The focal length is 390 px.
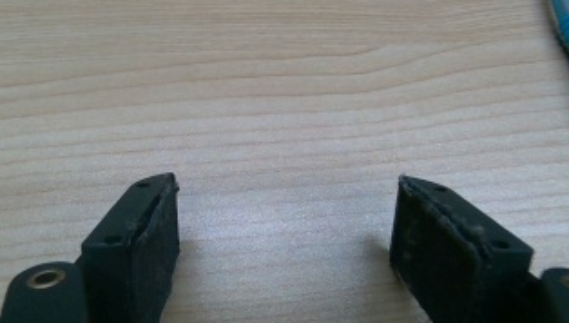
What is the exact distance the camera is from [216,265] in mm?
103

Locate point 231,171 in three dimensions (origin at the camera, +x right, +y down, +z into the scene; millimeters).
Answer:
(-16, 3, 119)

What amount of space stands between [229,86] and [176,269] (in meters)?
0.066

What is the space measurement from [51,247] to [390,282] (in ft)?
0.303

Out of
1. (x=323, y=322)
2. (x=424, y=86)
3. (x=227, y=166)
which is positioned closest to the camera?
(x=323, y=322)

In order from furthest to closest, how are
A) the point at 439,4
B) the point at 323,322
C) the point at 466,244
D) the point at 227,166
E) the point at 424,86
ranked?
the point at 439,4
the point at 424,86
the point at 227,166
the point at 323,322
the point at 466,244

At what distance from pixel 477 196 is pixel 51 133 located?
13.4 cm

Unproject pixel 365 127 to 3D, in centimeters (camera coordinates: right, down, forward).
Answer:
(2.6, -1.1, 13.2)

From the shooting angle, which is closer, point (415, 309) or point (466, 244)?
point (466, 244)

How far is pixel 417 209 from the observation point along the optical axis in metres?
0.085

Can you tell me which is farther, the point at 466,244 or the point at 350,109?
the point at 350,109

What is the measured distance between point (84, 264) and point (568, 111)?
15.6 centimetres

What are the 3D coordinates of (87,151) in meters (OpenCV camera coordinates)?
(-0.062, -0.003, 0.118)

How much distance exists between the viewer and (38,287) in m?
0.057

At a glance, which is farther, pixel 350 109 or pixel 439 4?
pixel 439 4

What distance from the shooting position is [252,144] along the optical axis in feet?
0.410

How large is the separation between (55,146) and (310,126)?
8.2 cm

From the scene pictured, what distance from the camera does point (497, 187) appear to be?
12.4 centimetres

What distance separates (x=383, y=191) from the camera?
120 millimetres

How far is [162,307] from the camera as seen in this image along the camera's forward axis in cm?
7.9

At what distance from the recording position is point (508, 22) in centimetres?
16.8

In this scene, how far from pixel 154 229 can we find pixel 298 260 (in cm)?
4.5

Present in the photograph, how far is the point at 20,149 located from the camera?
117 mm
